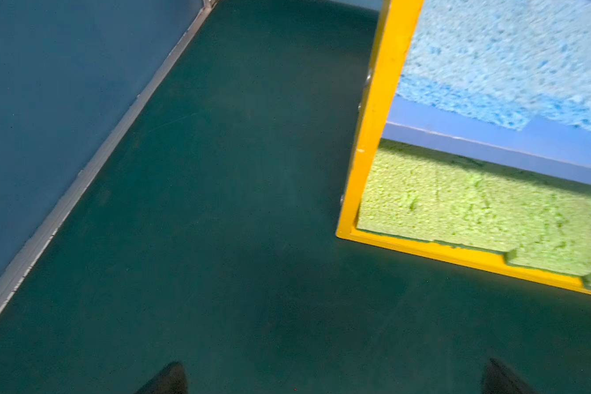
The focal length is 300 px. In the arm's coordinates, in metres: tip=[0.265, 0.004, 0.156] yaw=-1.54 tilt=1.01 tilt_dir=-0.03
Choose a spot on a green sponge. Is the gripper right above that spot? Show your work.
Green sponge: pixel (560, 226)
Where the gripper would land: (311, 388)
Gap right in the image: about 0.222 m
Gap up in the image: about 0.115 m
Image right, in the arm's axes = (cos(yaw), sin(yaw)) = (cos(-1.54), sin(-1.54)) = (0.031, -1.000)
Image up, in the arm's axes = (-sin(yaw), cos(yaw)) = (1.000, 0.031)
Move = gap right * image right + gap up * image up = 0.222 * (0.031, -1.000) + 0.115 * (1.000, 0.031) = (0.122, -0.218) m
Target = tip + move = (0.265, 0.004) + (0.122, -0.218) = (0.387, -0.214) m
Length of the move = sqrt(0.122^2 + (-0.218)^2) = 0.250 m
Lined up (within 0.02 m)? 0.250 >= 0.02, so no
